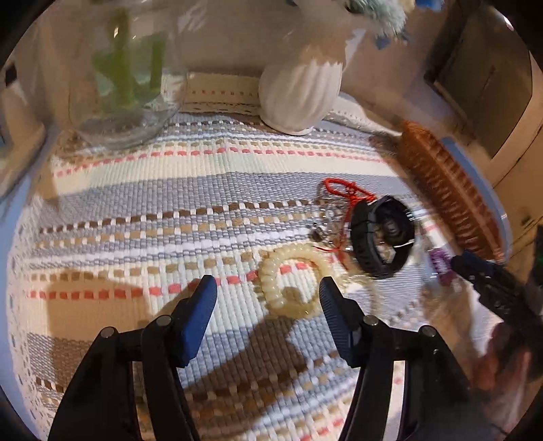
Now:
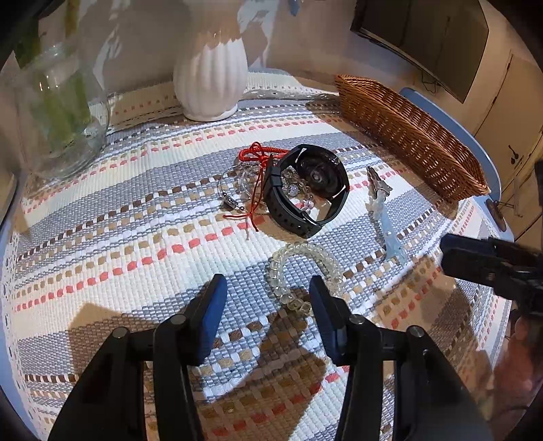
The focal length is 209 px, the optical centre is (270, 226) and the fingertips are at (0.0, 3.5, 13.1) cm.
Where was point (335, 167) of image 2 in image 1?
[408, 221]
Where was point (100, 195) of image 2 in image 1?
[165, 185]
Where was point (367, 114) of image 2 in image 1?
[422, 166]
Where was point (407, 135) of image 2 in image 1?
[451, 195]
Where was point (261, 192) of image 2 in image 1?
[347, 230]
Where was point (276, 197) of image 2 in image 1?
[368, 243]
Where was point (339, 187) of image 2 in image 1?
[406, 239]
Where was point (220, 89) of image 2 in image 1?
[312, 108]
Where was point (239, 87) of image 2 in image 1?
[327, 109]
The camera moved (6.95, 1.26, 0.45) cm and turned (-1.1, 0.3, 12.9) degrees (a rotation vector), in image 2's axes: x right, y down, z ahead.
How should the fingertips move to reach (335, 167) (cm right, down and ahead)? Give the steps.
In image 1: (408, 221)
Lens distortion: too large to triangulate
Estimated depth ≈ 15.2 cm
Right of the camera ≈ 5.0 cm
Down from the camera ≈ -4.6 cm
Offset = (right, down, depth) - fingertips = (5.0, -4.6, 15.2) - (0.0, 3.5, 13.1) = (5.0, -8.1, 2.1) cm
If I closed now, would that point be between the fingertips? no
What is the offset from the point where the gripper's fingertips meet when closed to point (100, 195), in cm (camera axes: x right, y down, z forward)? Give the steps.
In image 1: (165, 185)
Lens distortion: too large to triangulate
Estimated depth ≈ 14.7 cm
Right of the camera ≈ -16.0 cm
Down from the camera ≈ -2.9 cm
Offset = (right, down, depth) - fingertips = (-16.0, -2.9, 14.7) - (0.0, 3.5, 13.1) = (-16.0, -6.4, 1.6) cm
If I closed now, would that point be between the fingertips? no
